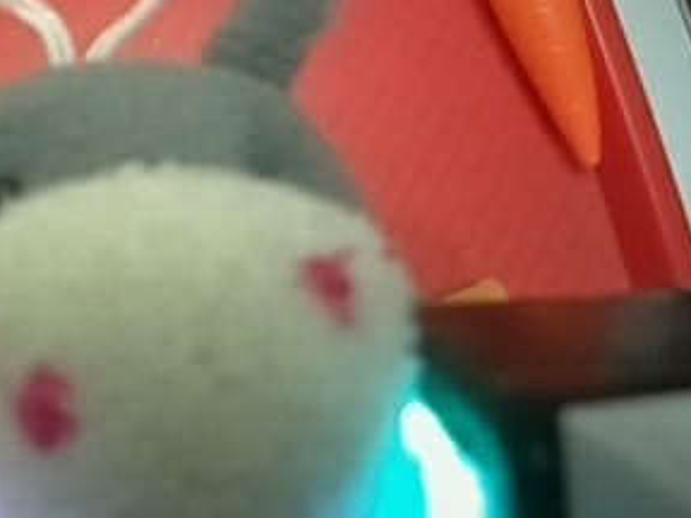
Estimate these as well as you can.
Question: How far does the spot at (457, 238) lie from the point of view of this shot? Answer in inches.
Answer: 11.1

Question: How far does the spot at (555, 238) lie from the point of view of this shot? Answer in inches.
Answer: 11.5

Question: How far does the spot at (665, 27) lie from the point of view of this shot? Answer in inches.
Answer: 12.2

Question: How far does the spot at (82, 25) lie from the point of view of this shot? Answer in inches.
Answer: 9.8

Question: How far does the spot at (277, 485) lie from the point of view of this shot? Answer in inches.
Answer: 2.5

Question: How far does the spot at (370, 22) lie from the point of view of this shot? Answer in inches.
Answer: 10.8

